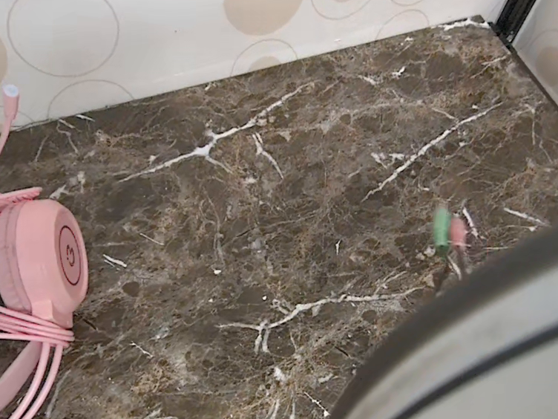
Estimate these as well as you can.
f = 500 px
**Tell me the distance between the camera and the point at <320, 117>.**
65.6 cm

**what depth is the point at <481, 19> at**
79.6 cm

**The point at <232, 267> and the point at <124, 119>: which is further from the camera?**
The point at <124, 119>

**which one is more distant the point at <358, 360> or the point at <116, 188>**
The point at <116, 188>

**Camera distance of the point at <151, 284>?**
52.3 cm

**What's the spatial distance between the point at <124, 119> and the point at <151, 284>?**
20.6 cm

